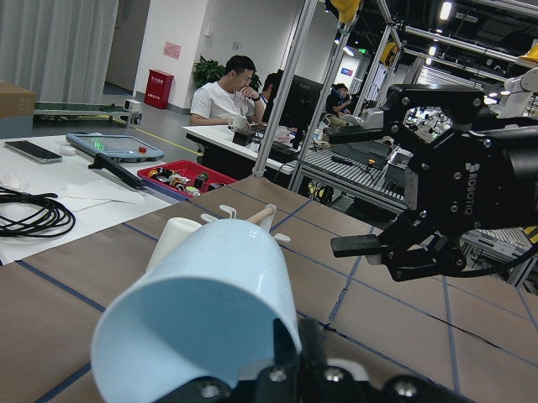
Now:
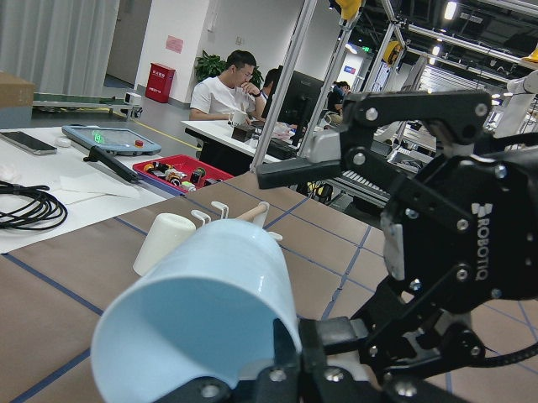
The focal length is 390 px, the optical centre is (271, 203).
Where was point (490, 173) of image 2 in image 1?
moved
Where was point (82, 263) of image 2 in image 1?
[94, 268]
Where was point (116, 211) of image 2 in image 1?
[123, 217]
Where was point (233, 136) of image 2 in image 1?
[234, 140]
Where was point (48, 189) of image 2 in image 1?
[56, 196]
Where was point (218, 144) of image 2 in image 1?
[220, 149]
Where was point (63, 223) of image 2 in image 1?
[72, 230]
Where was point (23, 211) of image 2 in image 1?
[33, 219]
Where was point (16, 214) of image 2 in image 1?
[26, 222]
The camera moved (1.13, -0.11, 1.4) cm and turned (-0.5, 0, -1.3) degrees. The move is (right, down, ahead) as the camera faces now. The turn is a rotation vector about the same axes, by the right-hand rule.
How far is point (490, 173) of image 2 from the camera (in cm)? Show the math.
Match in image 1: it moved, so can't triangulate
Estimated depth ≈ 17.1 cm
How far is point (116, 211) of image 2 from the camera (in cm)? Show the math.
Match in image 1: (123, 217)
Lens distortion: small
Corrected for the turn = (123, 217) rotated by (0.5, 0, 1.3) degrees = (123, 210)
Disparity in x = 123 − 116 = 7 px, too small to triangulate
Estimated depth ≈ 100.1 cm
